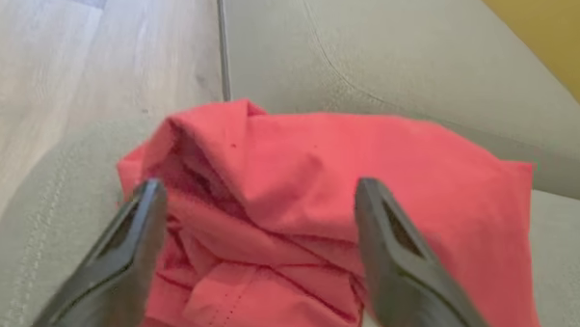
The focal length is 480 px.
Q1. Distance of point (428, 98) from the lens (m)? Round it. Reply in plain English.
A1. 0.59 m or so.

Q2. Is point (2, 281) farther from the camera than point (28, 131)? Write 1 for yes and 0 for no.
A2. 0

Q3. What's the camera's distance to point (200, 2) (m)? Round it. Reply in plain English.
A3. 1.30 m, roughly.

